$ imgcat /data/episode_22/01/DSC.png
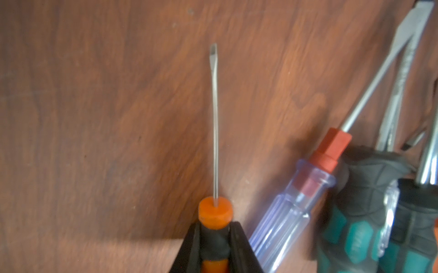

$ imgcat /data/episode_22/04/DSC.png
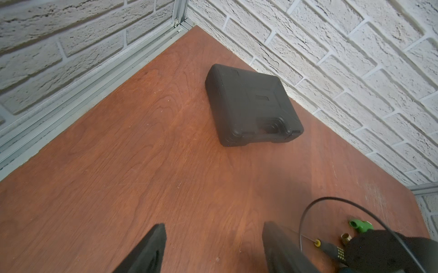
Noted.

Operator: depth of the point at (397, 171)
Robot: about 65 cm
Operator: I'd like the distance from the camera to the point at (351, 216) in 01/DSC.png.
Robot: about 9 cm
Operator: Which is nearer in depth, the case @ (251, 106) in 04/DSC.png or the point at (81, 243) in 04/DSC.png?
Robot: the point at (81, 243) in 04/DSC.png
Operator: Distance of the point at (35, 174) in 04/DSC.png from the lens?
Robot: about 21 cm
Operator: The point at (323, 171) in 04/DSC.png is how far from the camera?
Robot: about 47 cm
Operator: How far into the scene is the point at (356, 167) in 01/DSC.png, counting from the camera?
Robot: about 9 cm
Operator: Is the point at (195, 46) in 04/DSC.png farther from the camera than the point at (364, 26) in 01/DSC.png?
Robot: yes
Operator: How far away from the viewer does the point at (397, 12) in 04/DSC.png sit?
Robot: about 36 cm
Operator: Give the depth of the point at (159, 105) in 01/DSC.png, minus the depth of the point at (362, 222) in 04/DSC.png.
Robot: -34 cm
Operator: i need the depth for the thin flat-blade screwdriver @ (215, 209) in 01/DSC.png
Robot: about 8 cm
